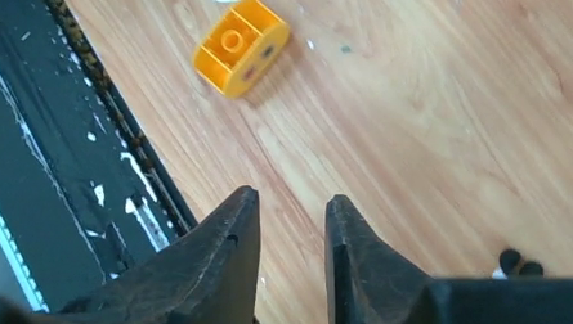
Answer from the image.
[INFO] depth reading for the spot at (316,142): 0.37 m.
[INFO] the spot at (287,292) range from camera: 0.37 m.
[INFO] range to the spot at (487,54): 0.35 m.
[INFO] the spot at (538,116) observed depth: 0.33 m.
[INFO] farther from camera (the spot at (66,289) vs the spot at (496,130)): The spot at (66,289).
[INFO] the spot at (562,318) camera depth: 0.03 m.
